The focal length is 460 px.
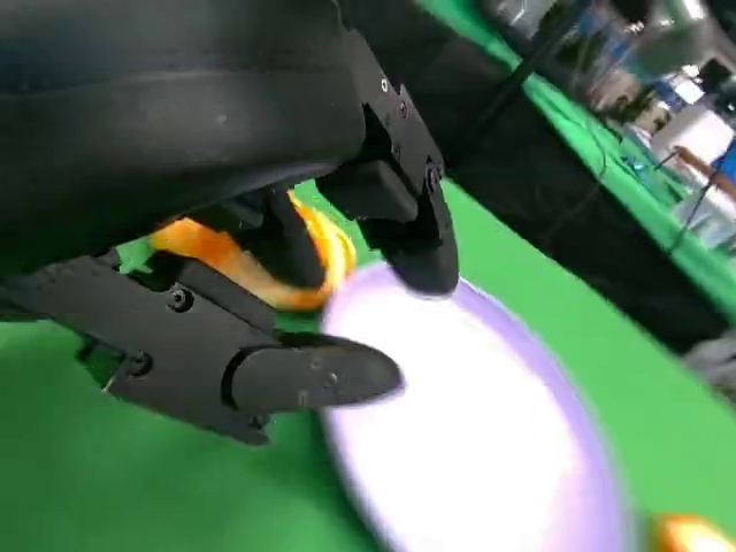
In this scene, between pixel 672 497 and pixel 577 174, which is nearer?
pixel 672 497

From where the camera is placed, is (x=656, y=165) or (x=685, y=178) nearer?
(x=656, y=165)

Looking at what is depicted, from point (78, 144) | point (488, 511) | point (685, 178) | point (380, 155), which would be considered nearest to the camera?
point (78, 144)

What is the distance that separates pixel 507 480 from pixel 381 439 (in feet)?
0.259

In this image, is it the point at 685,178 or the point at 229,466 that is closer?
the point at 229,466

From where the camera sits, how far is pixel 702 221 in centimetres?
77.9

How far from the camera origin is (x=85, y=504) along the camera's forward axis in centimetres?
13.1

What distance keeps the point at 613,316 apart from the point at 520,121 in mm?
382

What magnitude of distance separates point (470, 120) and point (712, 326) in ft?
1.883

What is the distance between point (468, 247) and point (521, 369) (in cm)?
14.5

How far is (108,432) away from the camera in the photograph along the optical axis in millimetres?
147

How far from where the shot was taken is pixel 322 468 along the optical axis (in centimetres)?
18.2

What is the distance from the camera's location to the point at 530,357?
304 mm

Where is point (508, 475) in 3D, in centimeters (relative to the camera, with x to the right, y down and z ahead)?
(7.1, 10.5, 23.9)

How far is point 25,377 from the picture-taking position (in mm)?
144

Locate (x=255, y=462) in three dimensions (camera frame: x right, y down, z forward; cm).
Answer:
(-4.4, 6.9, 16.8)

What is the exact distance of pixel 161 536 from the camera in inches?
5.36

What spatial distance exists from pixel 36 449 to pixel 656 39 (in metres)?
1.643

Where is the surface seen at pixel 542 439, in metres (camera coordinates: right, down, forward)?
(0.101, 0.098, 0.271)

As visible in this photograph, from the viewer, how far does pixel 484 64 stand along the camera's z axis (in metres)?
0.715

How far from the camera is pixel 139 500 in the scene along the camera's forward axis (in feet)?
0.457

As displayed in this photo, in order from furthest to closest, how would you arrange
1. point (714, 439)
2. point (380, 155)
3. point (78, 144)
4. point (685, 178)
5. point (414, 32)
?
point (685, 178), point (414, 32), point (714, 439), point (380, 155), point (78, 144)

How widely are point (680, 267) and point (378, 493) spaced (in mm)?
809
